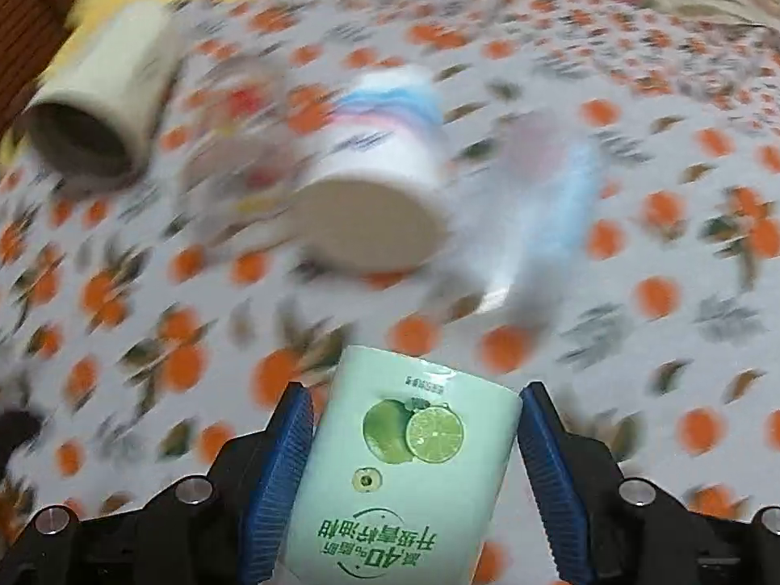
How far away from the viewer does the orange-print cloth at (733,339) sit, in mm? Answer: About 207 mm
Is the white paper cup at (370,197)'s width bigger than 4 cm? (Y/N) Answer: Y
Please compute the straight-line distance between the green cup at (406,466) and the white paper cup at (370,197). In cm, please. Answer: About 12.5 cm
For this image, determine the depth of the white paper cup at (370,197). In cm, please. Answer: About 19.8 cm
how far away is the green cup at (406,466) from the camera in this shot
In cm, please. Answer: About 9.5 cm
